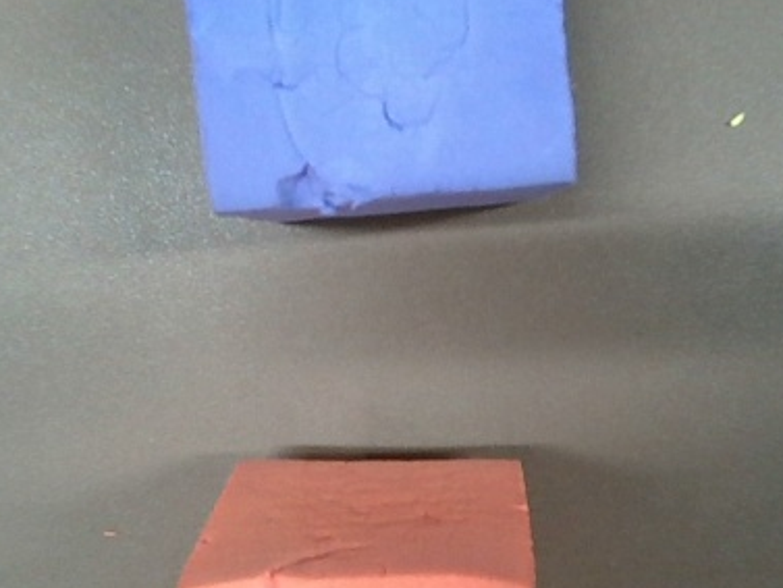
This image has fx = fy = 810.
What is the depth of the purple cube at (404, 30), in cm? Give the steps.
Actual size ≈ 6.0 cm
Edge pixels: (192, 48), (565, 18)
Apparent size = √((565 - 192)² + (48 - 18)²) = 374 px
Distance = focal length · actual size / apparent size = 810 · 6.0 / 374 = 13.0 cm
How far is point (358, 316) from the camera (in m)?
0.196
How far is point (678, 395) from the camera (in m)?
0.198
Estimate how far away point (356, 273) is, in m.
0.194
